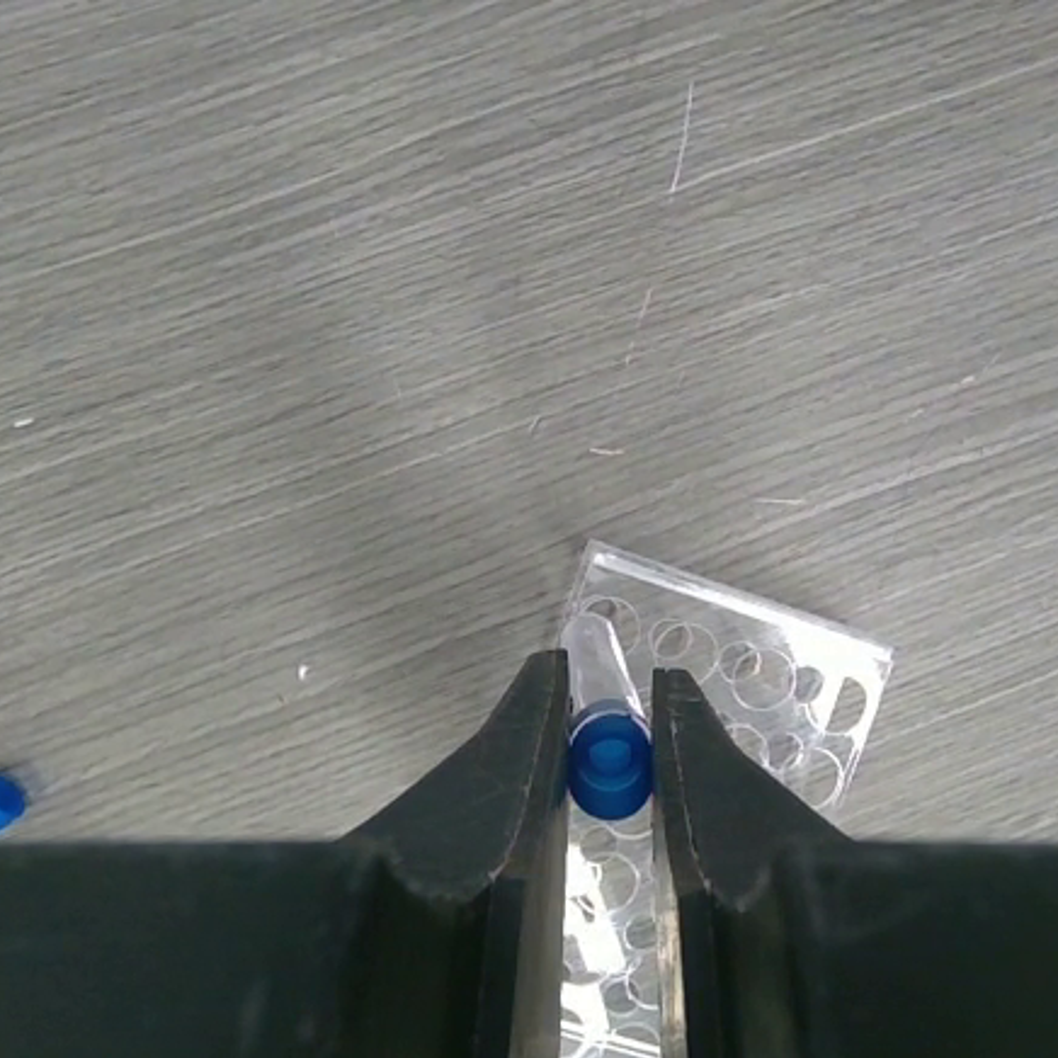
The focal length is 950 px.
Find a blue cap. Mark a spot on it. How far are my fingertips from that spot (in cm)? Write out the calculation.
Where the fingertips would meet: pixel (611, 696), depth ≈ 14.9 cm
Blue cap: pixel (612, 753), depth ≈ 12.8 cm
Ahead = object depth − fingertip depth = 12.8 − 14.9 = -2.1 cm
Right of the fingertips ≈ 0.0 cm
Down from the fingertips ≈ 0.5 cm
Distance = √(ahead² + right² + down²) = √((-2.1)² + 0.0² + 0.5²) = 2.2 cm
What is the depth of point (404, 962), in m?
0.047
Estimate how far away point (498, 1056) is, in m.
0.063
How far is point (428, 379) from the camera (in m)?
0.239
